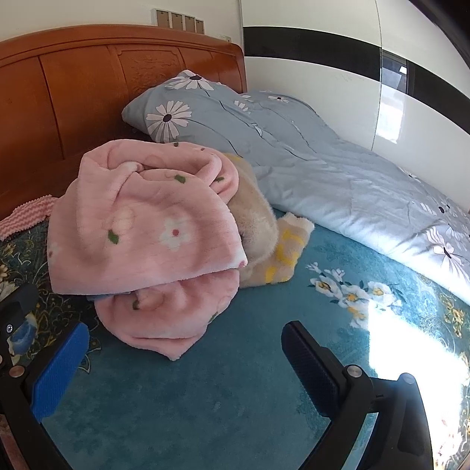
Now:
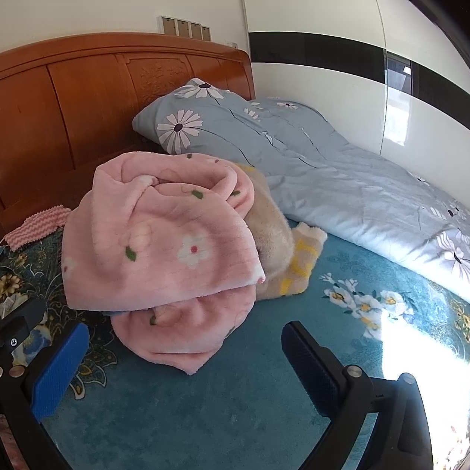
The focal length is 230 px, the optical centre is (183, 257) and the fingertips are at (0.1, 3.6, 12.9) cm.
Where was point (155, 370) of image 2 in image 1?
[138, 356]
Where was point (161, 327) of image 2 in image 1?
[143, 311]
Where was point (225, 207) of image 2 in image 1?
[207, 191]
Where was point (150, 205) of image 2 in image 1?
[134, 189]
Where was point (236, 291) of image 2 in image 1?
[219, 276]
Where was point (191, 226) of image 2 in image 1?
[173, 210]
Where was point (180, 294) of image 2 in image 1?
[162, 277]
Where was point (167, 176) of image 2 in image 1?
[152, 163]
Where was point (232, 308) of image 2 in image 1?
[215, 294]
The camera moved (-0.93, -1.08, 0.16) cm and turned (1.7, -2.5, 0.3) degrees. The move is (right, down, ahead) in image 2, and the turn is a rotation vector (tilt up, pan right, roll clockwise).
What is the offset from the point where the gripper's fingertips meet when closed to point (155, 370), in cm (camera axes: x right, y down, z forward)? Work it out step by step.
Same point in image 1: (138, 356)
Lens distortion: too large to triangulate
Estimated depth ≈ 29.2 cm
Right of the camera ≈ -4.0 cm
Down from the camera ≈ 15.9 cm
From the fingertips = (right, down, depth) - fingertips = (-4.0, 15.9, 29.2) - (0.1, 3.6, 12.9) = (-4.1, 12.3, 16.3) cm
Between the fingers? no
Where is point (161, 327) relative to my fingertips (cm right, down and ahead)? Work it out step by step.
Same point in image 1: (143, 311)
Lens distortion: small
Without the rotation = (143, 311) rotated by (-1.7, 2.5, -0.3) degrees = (153, 318)
Shift in y = 318 - 327 = -9 px, too small to triangulate
Estimated depth ≈ 28.2 cm
Right of the camera ≈ -2.9 cm
Down from the camera ≈ 8.9 cm
From the fingertips = (right, down, depth) - fingertips = (-2.9, 8.9, 28.2) - (0.1, 3.6, 12.9) = (-3.0, 5.3, 15.3) cm
Between the fingers? no
